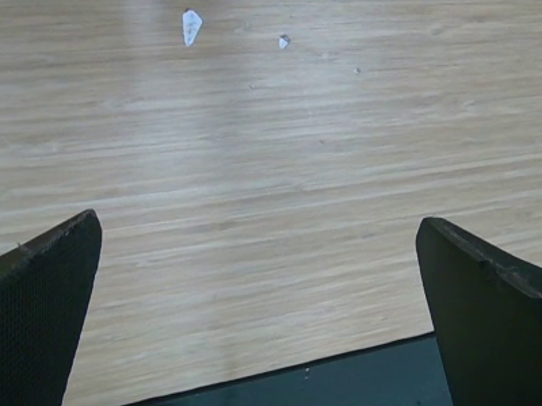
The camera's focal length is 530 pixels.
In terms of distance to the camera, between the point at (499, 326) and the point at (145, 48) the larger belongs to the point at (145, 48).
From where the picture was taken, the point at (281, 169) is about twenty-nine centimetres away.
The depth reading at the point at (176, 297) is thirty-one centimetres.
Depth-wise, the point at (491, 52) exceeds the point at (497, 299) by twenty centimetres.
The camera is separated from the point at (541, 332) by nine centimetres.
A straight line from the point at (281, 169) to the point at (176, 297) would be nine centimetres long.
